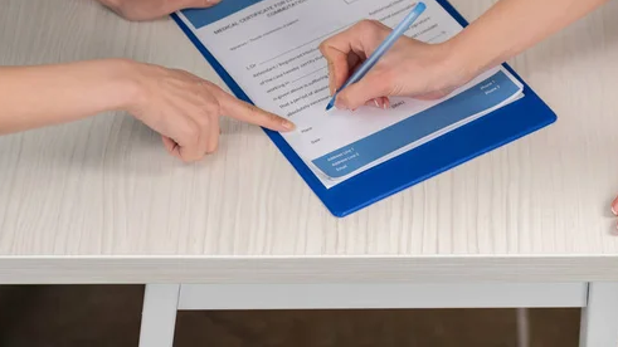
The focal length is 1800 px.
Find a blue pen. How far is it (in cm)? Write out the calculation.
Position in the image: (380, 49)
Opposite edges: (326, 110), (424, 4)
Size in pixels = √((424 - 326)² + (110 - 4)²) = 144 px
Actual size ≈ 12.4 cm
Depth = focal length × actual size / size in pixels = 1800 × 12.4 / 144 = 155.0 cm
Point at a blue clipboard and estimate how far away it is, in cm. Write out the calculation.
Position in the image: (421, 156)
Opposite edges: (266, 130), (553, 122)
Size in pixels = √((553 - 266)² + (130 - 122)²) = 287 px
Actual size ≈ 24.7 cm
Depth = focal length × actual size / size in pixels = 1800 × 24.7 / 287 = 154.9 cm
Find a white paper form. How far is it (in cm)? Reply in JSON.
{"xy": [297, 69], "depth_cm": 162.1}
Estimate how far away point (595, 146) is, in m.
1.549
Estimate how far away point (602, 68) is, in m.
1.606
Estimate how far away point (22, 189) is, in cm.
153.4
